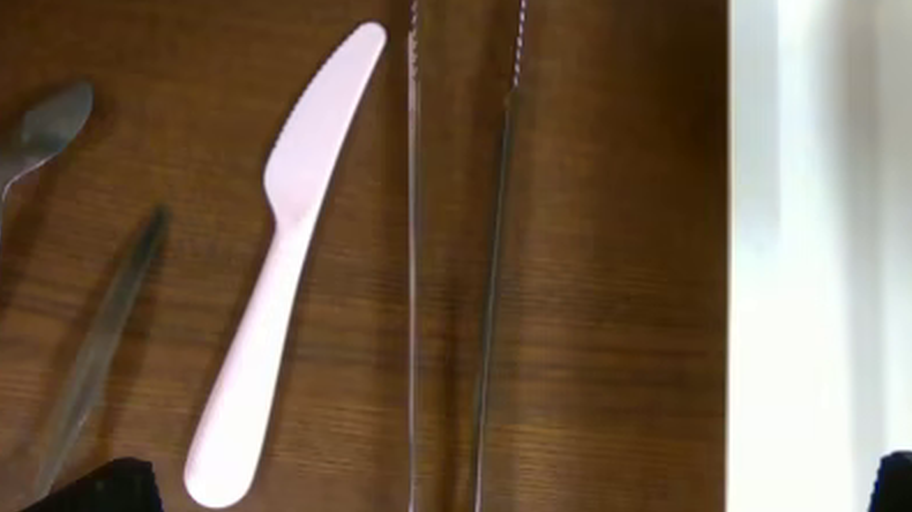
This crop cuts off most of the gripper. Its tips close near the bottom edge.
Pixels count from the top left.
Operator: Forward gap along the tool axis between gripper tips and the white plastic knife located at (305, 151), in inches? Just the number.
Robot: 7.0
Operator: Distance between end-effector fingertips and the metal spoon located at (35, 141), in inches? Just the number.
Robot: 9.4
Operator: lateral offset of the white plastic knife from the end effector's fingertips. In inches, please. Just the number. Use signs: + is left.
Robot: 2.9
